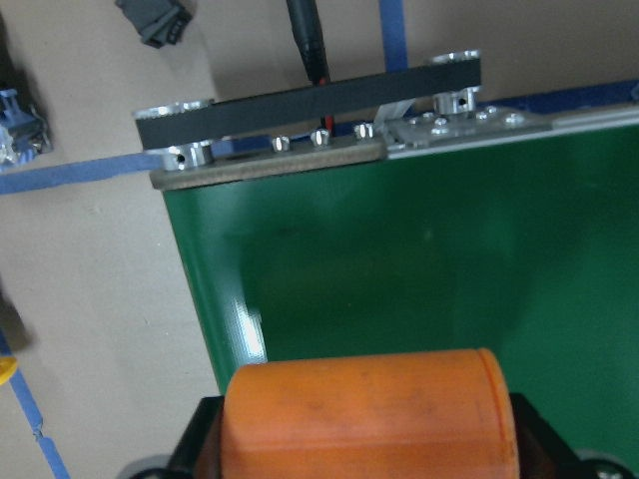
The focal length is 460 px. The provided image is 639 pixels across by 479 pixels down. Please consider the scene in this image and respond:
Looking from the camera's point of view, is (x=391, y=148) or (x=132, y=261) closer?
(x=391, y=148)

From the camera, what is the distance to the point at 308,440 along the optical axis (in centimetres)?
12.6

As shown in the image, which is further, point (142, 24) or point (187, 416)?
point (187, 416)

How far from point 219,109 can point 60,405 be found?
233mm

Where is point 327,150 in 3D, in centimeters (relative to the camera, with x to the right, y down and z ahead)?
(0.2, -3.0, 15.2)

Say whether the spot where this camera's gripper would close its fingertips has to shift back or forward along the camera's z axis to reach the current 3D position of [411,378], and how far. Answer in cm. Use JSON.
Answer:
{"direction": "back", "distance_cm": 2.7}

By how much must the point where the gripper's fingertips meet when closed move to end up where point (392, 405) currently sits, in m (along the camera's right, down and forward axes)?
(0.007, -0.012, -0.032)

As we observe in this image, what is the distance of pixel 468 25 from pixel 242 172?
0.124 metres

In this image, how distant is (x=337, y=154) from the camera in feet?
0.495

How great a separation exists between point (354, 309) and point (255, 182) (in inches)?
2.36

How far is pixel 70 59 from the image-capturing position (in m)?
0.209

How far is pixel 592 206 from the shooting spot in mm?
158

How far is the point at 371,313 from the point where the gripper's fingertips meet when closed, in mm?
34

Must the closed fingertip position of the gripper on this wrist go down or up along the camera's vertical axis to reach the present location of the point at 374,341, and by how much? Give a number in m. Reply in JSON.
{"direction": "up", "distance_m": 0.019}

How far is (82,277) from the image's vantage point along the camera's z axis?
0.821 feet

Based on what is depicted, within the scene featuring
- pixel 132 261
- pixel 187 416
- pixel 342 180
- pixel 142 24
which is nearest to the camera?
pixel 342 180

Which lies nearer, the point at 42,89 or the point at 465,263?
the point at 465,263

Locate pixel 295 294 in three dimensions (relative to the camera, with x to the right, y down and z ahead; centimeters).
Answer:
(-1.0, 2.0, 17.1)

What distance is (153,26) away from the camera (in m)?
0.190

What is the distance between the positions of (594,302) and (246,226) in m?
0.131

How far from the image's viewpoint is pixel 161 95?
0.214 m

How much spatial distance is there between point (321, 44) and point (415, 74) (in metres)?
0.056

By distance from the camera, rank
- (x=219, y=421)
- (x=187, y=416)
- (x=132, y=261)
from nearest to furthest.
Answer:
(x=219, y=421) < (x=132, y=261) < (x=187, y=416)

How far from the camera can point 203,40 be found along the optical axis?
205 mm

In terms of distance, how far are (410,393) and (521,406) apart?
3.4 centimetres

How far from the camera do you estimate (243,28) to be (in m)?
0.202

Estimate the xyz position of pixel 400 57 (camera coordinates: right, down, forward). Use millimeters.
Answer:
(35, -82, 206)
